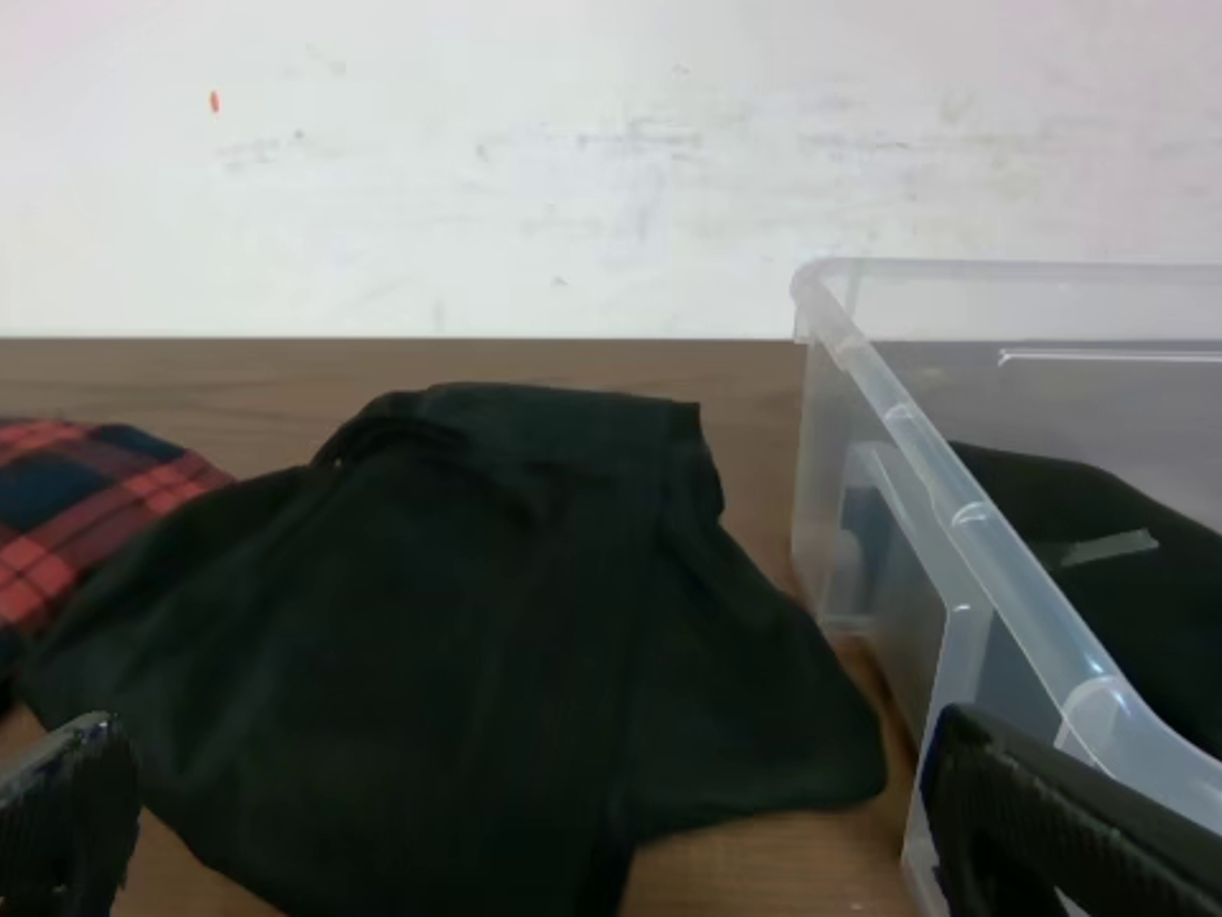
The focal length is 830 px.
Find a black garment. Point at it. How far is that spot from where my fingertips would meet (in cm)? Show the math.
Where the fingertips would meet: pixel (506, 753), depth ≈ 9.5 cm
Black garment: pixel (462, 612), depth ≈ 29.3 cm
Ahead = object depth - fingertip depth = 29.3 - 9.5 = 19.8 cm
Right of the fingertips ≈ -1.8 cm
Down from the fingertips ≈ 2.0 cm
Distance = √(ahead² + right² + down²) = √(19.8² + (-1.8)² + 2.0²) = 20.0 cm
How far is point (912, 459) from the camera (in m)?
0.23
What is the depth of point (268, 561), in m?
0.32
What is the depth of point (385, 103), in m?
0.53
